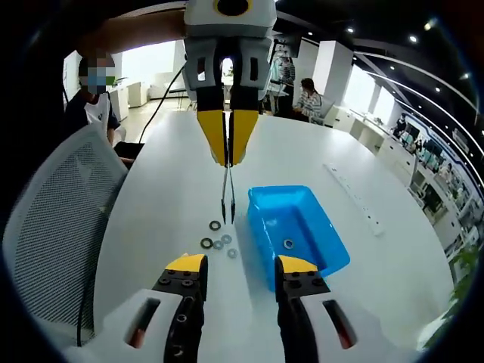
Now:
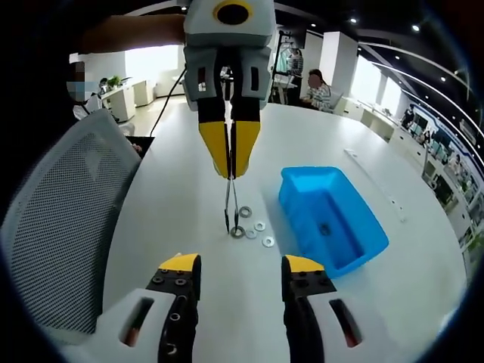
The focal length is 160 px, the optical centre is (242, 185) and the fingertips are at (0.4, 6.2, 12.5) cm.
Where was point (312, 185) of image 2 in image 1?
[281, 202]
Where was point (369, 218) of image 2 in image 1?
[332, 234]
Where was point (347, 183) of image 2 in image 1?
[314, 201]
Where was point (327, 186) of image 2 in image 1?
[297, 203]
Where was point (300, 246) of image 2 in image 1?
[262, 259]
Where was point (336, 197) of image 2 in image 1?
[304, 214]
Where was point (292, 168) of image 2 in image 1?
[260, 188]
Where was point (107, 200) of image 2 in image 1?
[97, 210]
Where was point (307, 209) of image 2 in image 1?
[273, 225]
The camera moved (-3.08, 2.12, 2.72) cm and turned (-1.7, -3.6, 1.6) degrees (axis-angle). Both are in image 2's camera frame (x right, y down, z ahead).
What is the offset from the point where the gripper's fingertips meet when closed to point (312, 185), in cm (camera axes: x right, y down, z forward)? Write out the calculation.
In image 1: (281, 202)
Lens distortion: too large to triangulate
Depth ≈ 26.3 cm
Right of the camera ≈ 12.2 cm
Down from the camera ≈ 0.1 cm
From the fingertips = (right, down, depth) − fingertips = (12.2, 0.1, 26.3) − (0.4, 6.2, 12.5) = (11.8, -6.1, 13.8) cm
Between the fingers? no
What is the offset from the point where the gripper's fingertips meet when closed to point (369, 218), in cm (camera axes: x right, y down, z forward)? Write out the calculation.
In image 1: (332, 234)
Lens distortion: too large to triangulate
Depth ≈ 17.9 cm
Right of the camera ≈ 18.7 cm
Down from the camera ≈ 4.9 cm
From the fingertips = (right, down, depth) − fingertips = (18.7, 4.9, 17.9) − (0.4, 6.2, 12.5) = (18.3, -1.3, 5.4) cm
Between the fingers? no
